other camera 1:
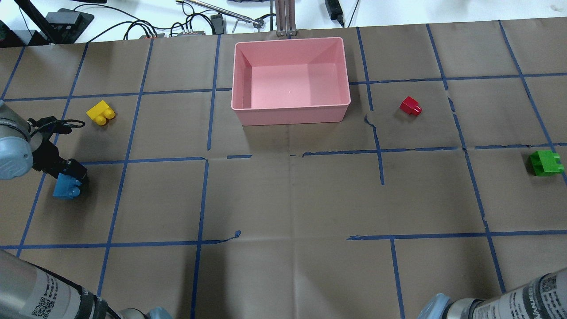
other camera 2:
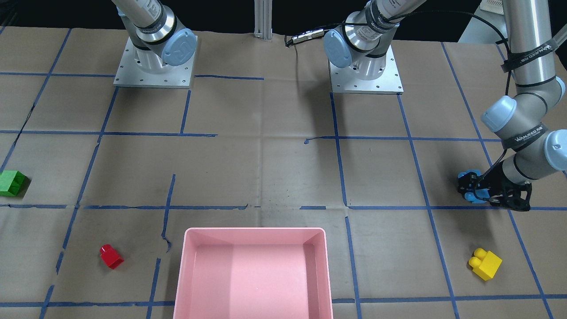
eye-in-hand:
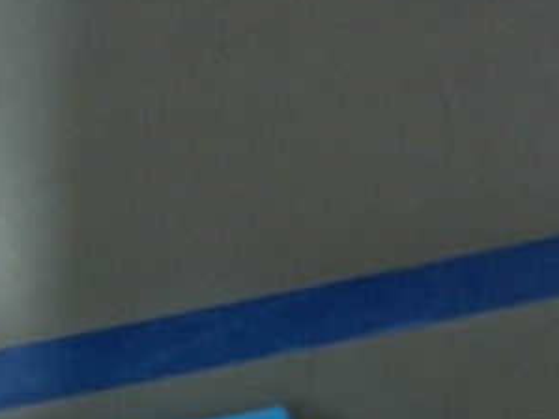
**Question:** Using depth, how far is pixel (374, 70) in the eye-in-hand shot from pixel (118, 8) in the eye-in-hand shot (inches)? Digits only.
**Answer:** 1.5

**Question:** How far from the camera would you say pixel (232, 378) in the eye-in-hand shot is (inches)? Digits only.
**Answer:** 5.4

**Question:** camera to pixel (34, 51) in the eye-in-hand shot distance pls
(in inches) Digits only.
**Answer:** 4.9

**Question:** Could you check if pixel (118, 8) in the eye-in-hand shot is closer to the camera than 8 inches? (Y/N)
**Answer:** Y.

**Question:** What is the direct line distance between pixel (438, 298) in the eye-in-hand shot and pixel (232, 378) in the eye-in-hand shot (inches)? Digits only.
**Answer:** 1.4

